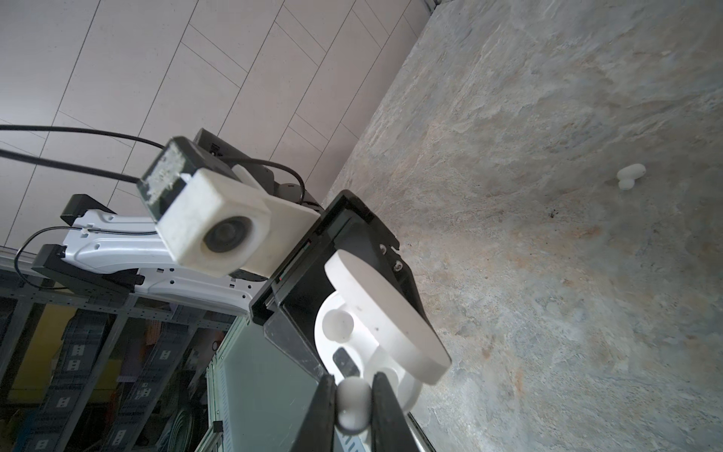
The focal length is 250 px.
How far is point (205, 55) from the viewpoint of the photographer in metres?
0.556

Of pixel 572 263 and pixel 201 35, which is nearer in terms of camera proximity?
pixel 572 263

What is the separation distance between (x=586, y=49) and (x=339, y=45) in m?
0.521

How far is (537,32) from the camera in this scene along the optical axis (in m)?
0.431

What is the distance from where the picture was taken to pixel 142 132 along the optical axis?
563 millimetres

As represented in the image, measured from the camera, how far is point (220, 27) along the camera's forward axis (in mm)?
547

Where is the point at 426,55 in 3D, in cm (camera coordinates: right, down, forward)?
(19.3, -43.7, 62.7)

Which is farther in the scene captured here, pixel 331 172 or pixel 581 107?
pixel 331 172

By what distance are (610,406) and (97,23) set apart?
3.020ft

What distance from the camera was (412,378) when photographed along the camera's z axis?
10.2cm

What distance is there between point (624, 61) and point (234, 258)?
0.513 metres

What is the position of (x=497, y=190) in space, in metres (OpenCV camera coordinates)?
(0.230, -0.078, 0.389)

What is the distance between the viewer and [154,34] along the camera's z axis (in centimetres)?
50.9

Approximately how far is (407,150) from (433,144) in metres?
0.065

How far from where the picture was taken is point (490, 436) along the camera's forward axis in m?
0.299

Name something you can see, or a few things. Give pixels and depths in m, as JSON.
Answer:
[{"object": "loose bud", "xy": [631, 176], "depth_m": 0.279}]

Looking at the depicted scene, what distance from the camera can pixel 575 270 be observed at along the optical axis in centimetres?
29.3

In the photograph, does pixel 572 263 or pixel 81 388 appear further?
pixel 81 388
